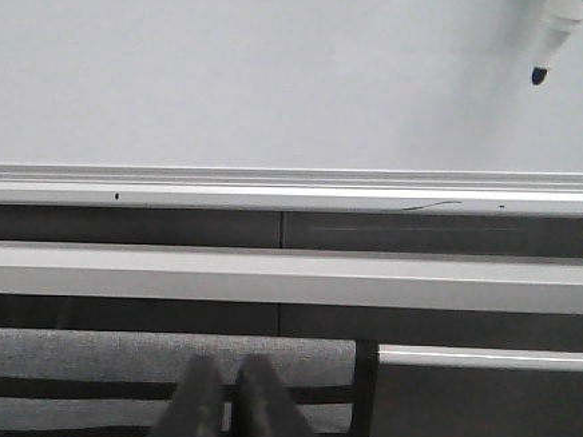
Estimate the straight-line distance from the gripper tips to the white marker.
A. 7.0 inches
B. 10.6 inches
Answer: A
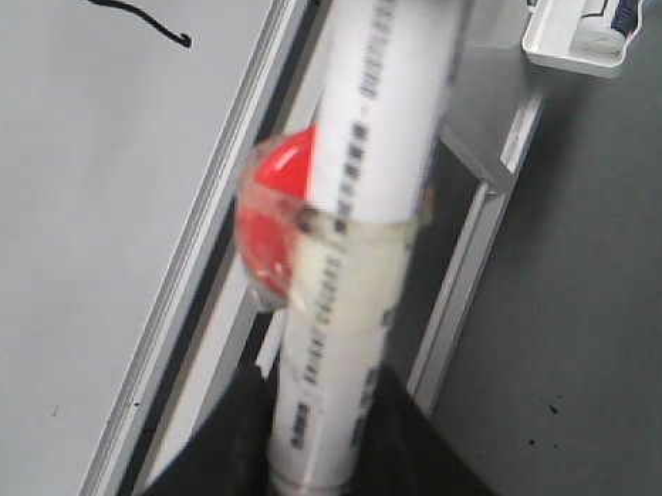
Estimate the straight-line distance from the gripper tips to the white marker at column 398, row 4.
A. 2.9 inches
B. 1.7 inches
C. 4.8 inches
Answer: A
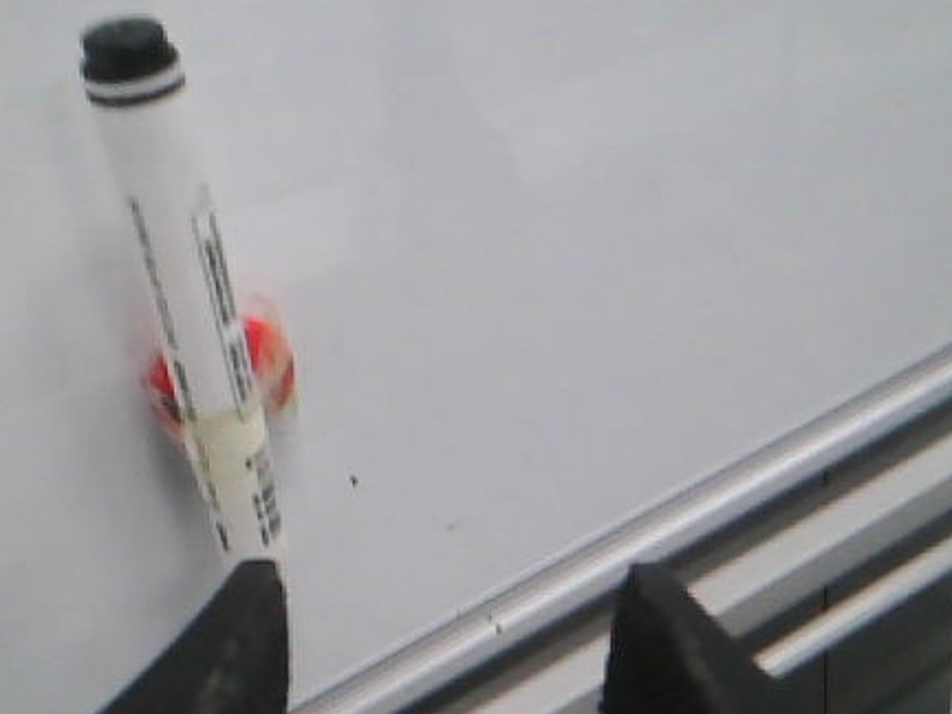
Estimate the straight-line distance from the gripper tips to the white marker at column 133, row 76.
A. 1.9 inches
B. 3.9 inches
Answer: B
